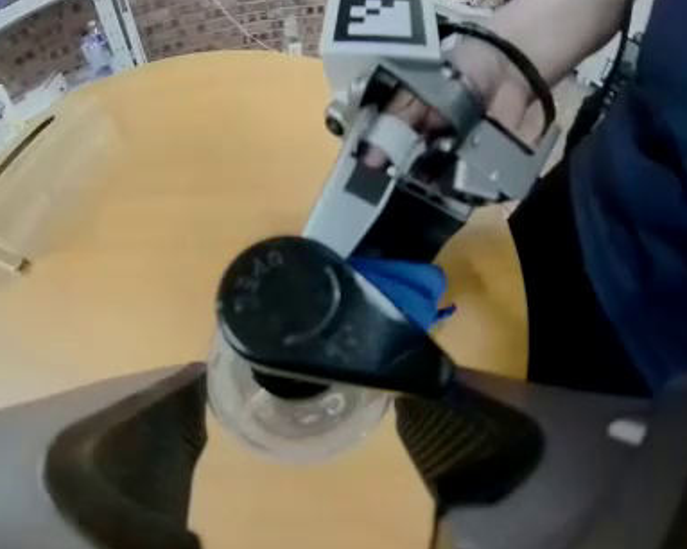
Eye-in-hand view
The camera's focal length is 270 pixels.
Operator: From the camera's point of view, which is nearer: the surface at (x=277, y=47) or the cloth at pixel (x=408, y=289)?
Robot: the cloth at pixel (x=408, y=289)
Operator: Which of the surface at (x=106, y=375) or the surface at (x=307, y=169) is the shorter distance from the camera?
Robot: the surface at (x=106, y=375)
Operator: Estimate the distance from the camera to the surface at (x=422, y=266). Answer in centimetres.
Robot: 18.7 cm
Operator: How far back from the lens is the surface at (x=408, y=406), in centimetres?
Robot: 9.0 cm
